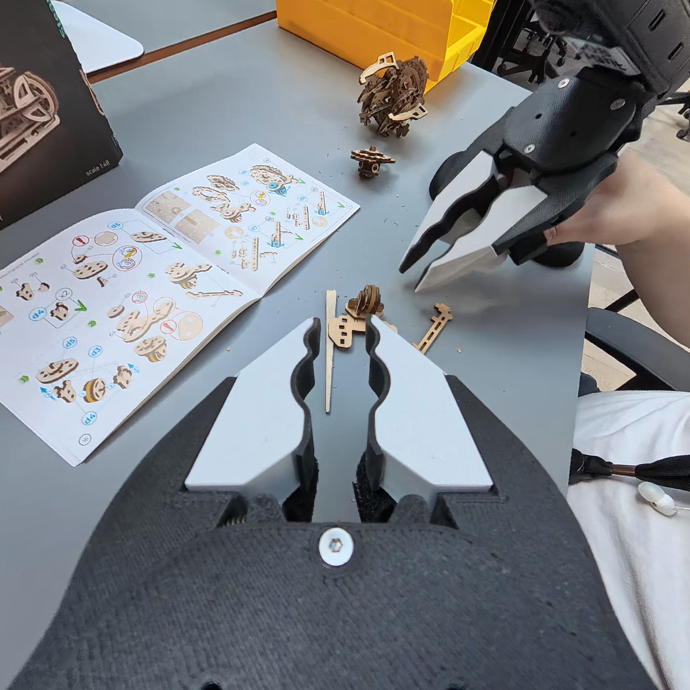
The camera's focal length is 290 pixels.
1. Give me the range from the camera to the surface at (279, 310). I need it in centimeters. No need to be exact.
23 cm.
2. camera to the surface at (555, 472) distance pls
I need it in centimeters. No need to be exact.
21 cm.
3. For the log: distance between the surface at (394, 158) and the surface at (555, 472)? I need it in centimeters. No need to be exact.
37 cm.
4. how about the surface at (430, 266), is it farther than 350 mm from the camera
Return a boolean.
False
